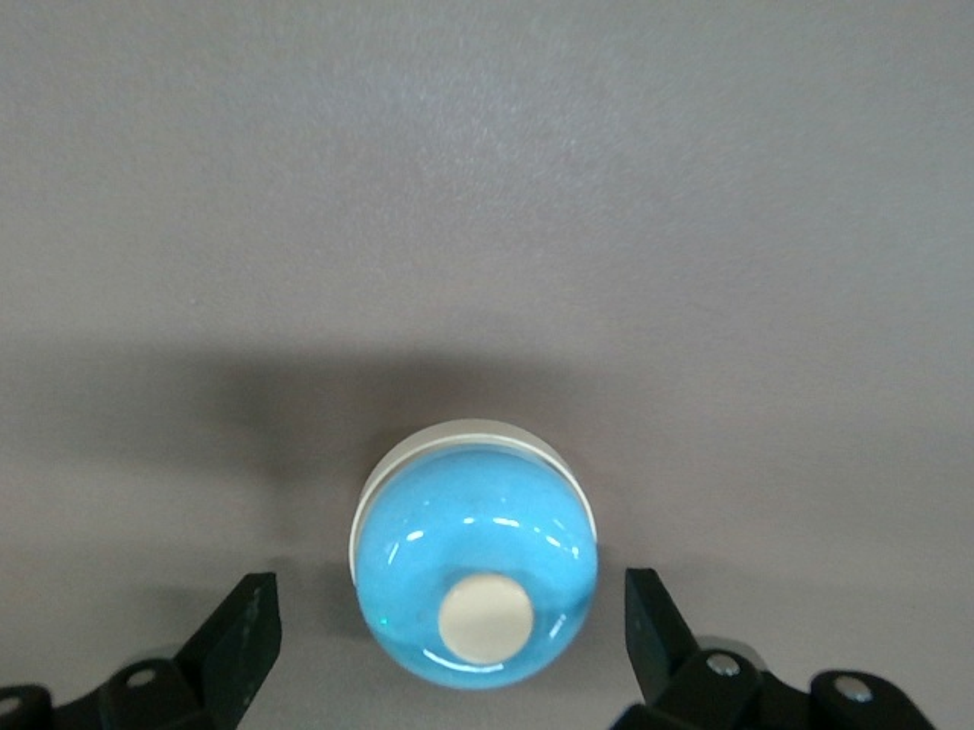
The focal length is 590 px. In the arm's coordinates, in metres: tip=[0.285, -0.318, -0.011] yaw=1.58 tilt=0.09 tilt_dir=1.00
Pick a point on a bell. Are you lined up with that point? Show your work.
Bell: at (475, 575)
Spot straight below the gripper: (451, 581)
Error right in the image ≈ 0.005 m
Error up in the image ≈ 0.025 m
Image right, in the arm's axes = (cos(yaw), sin(yaw)) = (cos(1.58), sin(1.58)) = (-0.009, 1.000)
Image up, in the arm's axes = (-sin(yaw), cos(yaw)) = (-1.000, -0.009)
Move = error right × image right + error up × image up = 0.005 × (-0.009, 1.000) + 0.025 × (-1.000, -0.009) = (-0.025, 0.005) m
Target = tip + move = (0.285, -0.318) + (-0.025, 0.005) = (0.260, -0.313) m
Length of the move = √((-0.025)² + 0.005²) = 0.025 m
Lined up (within 0.02 m)? 0.025 ≥ 0.02, so no
